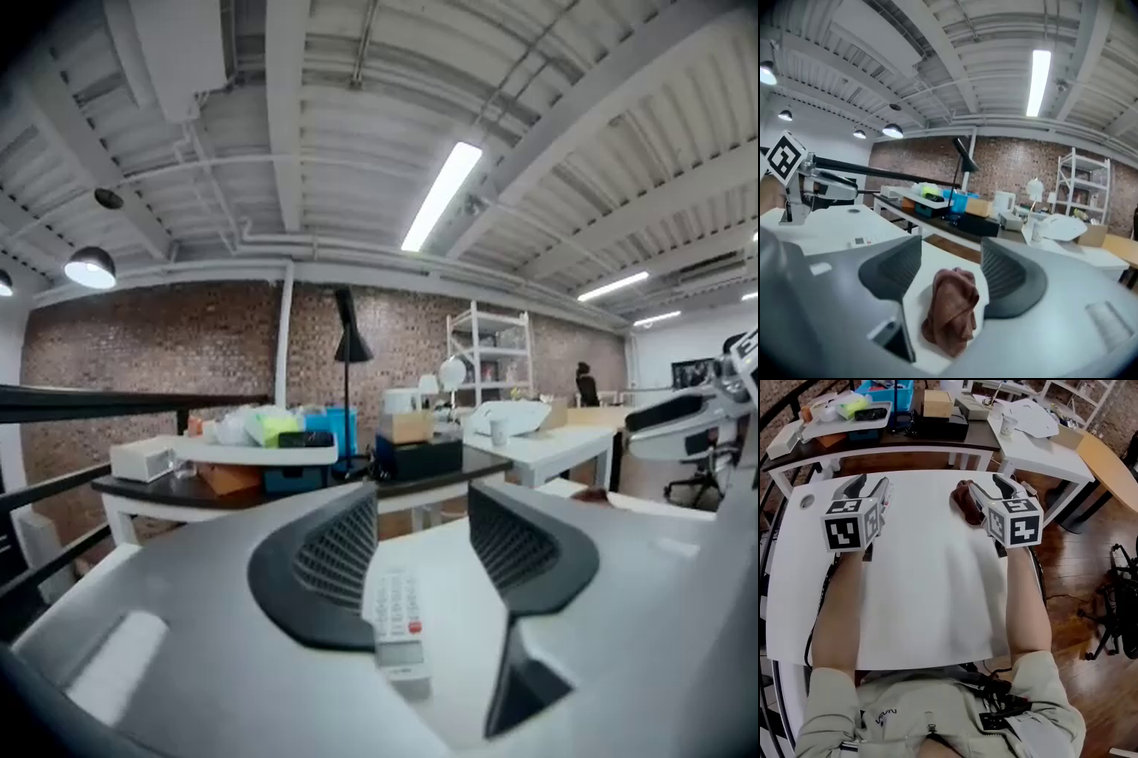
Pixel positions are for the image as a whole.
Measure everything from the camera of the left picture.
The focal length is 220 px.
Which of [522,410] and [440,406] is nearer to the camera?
[522,410]

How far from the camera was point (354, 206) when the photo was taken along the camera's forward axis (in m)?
2.137

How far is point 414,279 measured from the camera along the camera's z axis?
2955mm

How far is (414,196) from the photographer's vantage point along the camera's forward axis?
194.3cm

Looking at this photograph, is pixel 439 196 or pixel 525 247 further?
pixel 525 247

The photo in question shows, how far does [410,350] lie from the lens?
2.880 meters

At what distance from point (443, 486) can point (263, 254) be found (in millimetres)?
3183

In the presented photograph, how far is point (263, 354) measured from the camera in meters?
2.553

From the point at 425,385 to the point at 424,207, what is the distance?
1.528m

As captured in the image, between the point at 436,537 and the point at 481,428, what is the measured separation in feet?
2.683

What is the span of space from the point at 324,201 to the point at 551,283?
4128 mm

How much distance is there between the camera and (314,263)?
270.0cm

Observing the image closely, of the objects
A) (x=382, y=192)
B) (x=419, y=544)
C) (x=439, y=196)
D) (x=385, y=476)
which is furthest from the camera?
(x=382, y=192)

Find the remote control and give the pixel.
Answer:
(396, 624)

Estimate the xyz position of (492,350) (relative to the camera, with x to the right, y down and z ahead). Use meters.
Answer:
(1.338, -0.347, 2.442)

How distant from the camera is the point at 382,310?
2850mm

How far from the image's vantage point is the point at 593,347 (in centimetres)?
389.8

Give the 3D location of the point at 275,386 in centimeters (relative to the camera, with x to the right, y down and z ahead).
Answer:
(-112.7, 9.0, 241.4)
